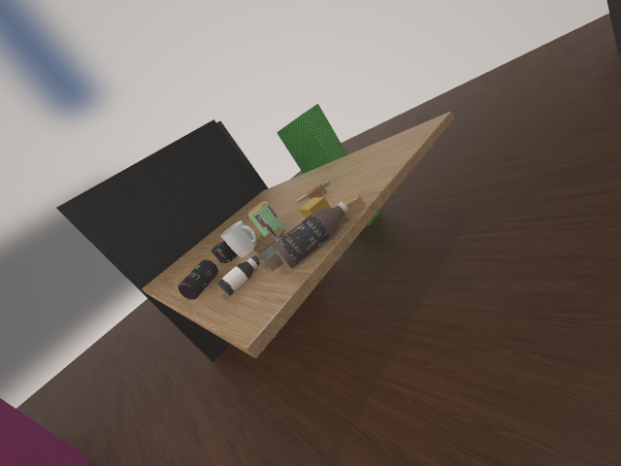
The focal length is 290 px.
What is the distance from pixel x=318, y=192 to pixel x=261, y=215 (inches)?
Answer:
around 9.5 in
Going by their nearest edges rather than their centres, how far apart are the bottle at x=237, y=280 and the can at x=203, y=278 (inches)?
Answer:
around 6.0 in
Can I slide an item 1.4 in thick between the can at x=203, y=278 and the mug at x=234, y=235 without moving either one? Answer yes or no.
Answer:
yes
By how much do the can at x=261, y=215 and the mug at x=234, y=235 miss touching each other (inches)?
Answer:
around 0.6 in
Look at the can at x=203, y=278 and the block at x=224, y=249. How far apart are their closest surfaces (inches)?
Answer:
around 2.1 in
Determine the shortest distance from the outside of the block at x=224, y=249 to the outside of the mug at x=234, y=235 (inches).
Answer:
around 0.6 in
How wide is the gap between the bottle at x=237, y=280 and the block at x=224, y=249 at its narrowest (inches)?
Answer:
around 9.3 in
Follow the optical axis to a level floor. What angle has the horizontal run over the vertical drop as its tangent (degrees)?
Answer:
around 71 deg
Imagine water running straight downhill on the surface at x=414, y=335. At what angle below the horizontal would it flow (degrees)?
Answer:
around 0 deg
